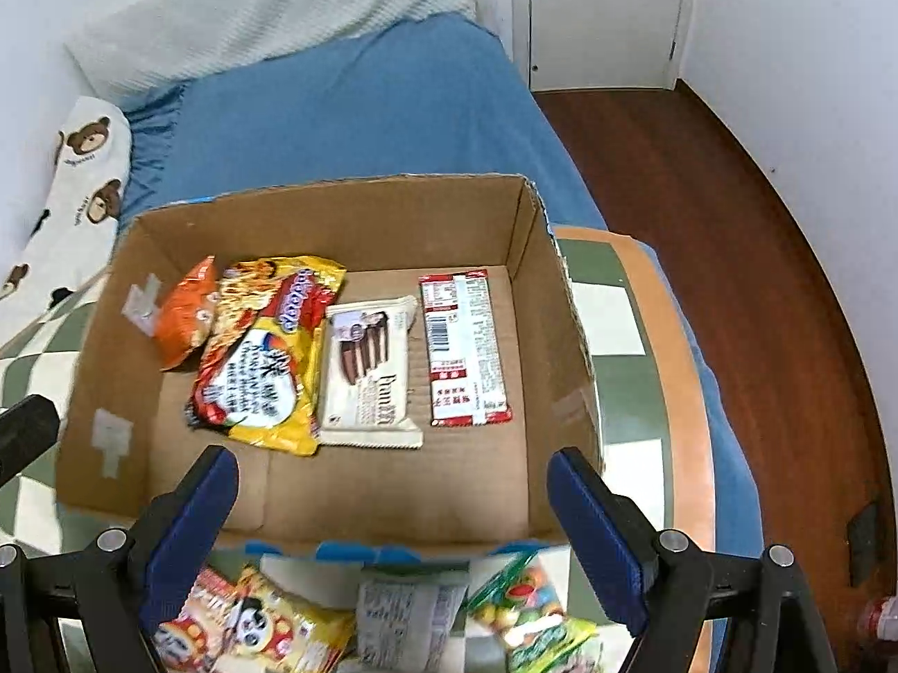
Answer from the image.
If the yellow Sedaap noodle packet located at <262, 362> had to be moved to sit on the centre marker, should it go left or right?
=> right
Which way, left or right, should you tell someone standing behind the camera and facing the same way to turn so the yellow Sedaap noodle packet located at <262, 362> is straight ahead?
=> left
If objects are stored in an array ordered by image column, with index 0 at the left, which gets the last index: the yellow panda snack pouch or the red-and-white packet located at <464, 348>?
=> the red-and-white packet
